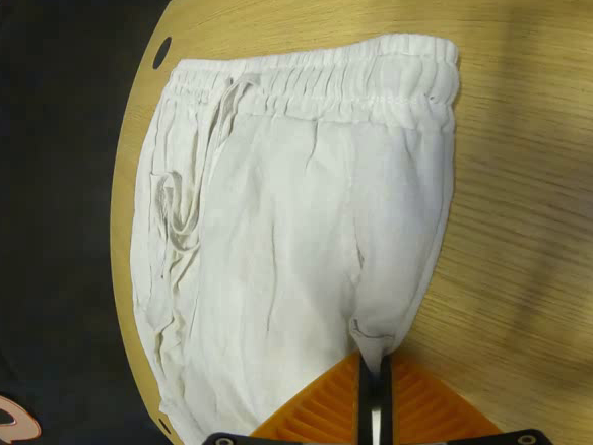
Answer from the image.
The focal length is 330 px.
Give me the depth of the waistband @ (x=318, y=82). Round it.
15 centimeters
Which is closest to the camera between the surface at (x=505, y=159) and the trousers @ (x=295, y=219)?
the surface at (x=505, y=159)
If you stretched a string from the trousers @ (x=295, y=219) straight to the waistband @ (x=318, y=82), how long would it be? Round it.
8 centimeters
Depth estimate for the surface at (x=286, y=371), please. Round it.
16 centimeters
